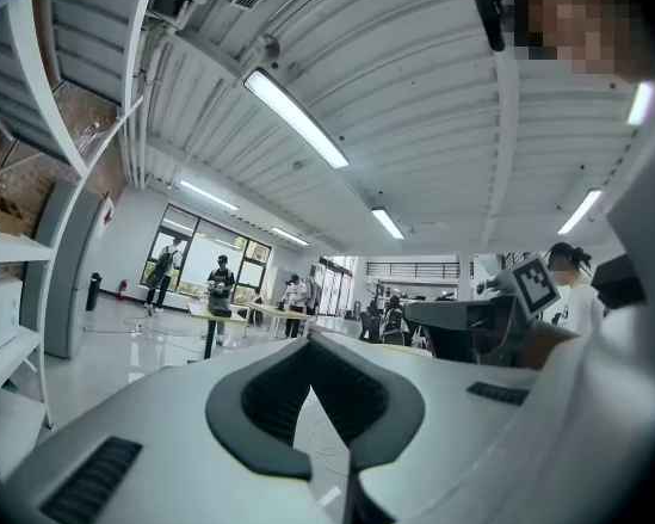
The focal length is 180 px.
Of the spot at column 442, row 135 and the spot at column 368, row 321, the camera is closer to the spot at column 442, row 135.
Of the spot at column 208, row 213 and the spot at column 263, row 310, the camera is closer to the spot at column 263, row 310.
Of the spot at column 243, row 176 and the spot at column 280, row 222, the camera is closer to the spot at column 243, row 176.
